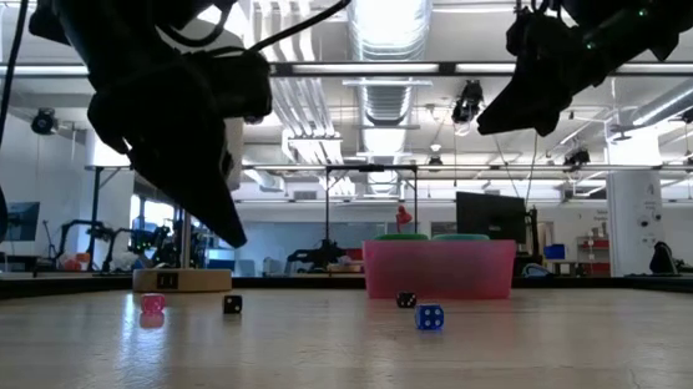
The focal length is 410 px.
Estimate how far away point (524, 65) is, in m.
0.428
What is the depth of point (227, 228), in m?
0.286
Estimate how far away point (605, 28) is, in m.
0.431
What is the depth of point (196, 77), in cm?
22.1
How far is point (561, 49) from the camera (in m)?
0.376
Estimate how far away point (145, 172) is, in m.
0.253
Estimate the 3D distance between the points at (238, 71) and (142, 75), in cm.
9.0
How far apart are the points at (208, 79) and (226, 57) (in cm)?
2.2
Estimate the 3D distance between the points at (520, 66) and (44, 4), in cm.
41.9
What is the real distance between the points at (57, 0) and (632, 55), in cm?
52.2
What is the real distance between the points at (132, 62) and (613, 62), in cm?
45.7
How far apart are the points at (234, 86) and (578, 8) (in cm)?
39.5
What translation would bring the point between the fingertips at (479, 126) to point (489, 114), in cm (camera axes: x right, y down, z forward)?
0.6, -0.9, -2.2
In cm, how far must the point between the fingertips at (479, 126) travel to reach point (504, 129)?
3.2
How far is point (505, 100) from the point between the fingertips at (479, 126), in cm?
4.3
